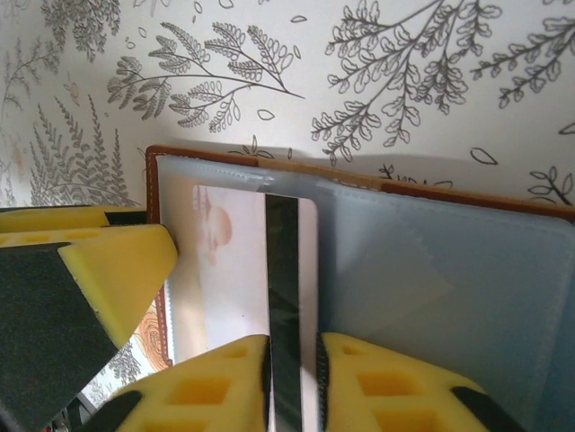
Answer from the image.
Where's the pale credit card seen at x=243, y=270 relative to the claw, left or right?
left
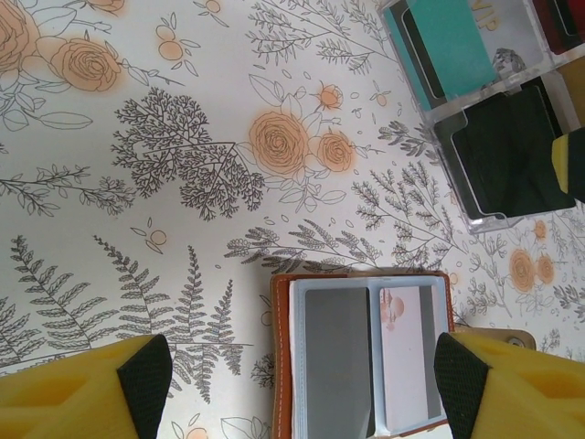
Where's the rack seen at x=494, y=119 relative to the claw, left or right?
right
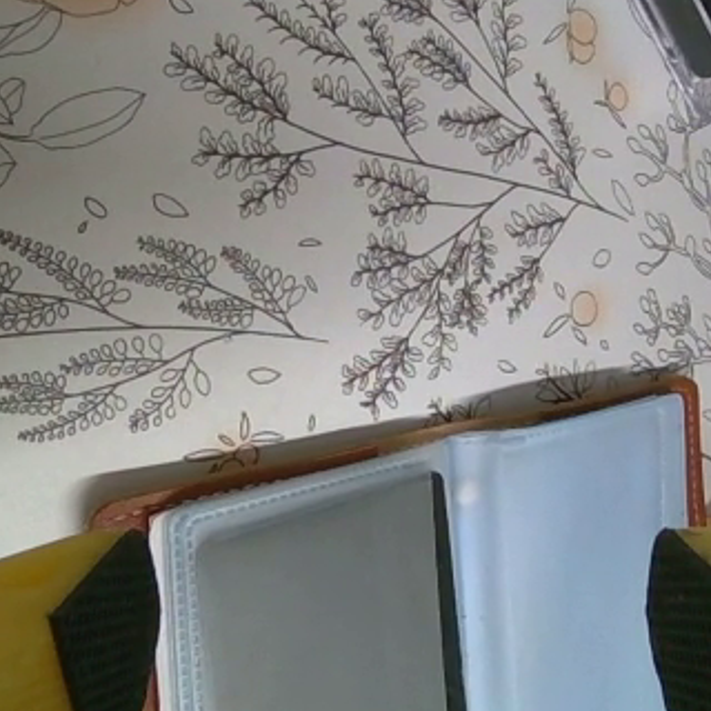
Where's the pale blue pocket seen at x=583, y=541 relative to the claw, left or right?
right
